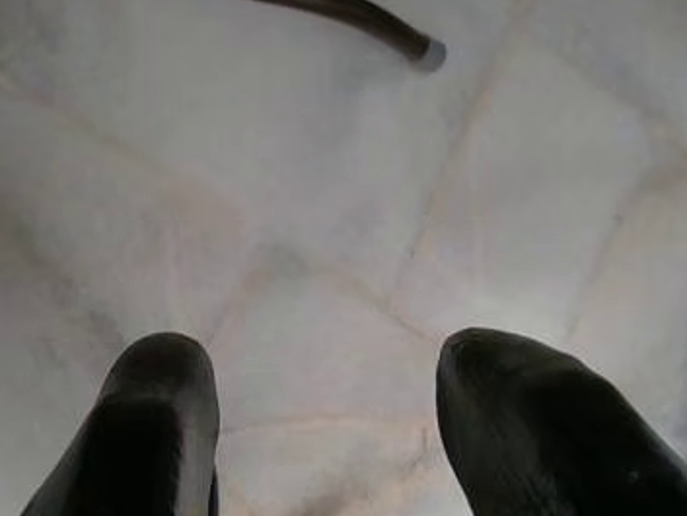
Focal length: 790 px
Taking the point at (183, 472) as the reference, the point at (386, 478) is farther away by 558 millimetres.
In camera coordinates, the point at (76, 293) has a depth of 603 millimetres.
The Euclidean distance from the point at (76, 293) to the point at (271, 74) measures 237 millimetres.
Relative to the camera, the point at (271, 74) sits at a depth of 645 millimetres.
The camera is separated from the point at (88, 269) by 607 millimetres.
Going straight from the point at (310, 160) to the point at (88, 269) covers 199 millimetres.
